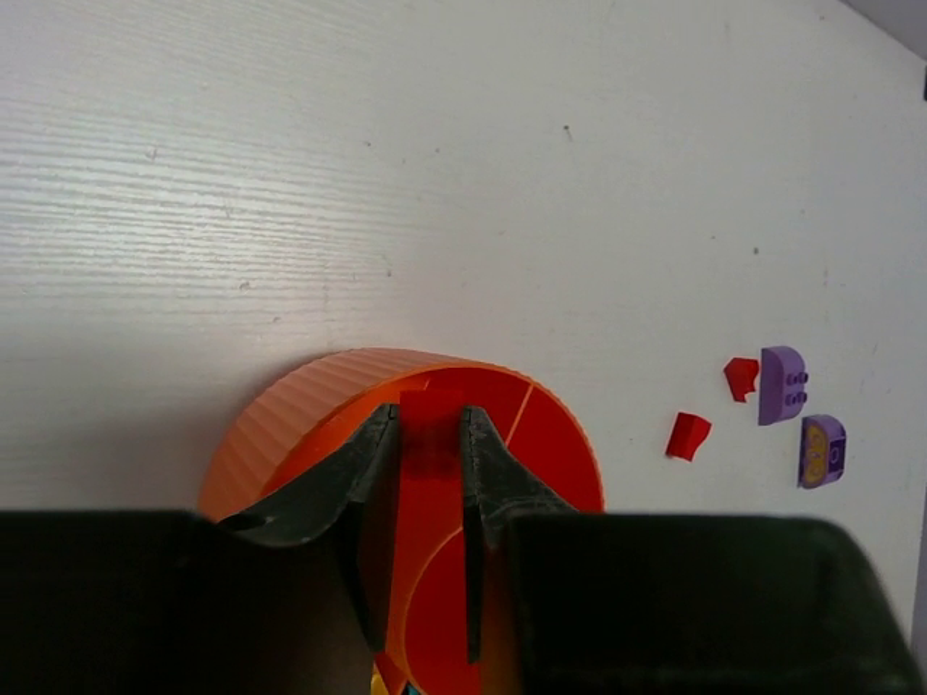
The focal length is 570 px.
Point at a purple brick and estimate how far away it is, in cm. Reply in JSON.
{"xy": [784, 377], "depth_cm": 43.9}
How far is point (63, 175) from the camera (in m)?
0.204
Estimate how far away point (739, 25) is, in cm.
40.0
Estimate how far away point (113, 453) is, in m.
0.221
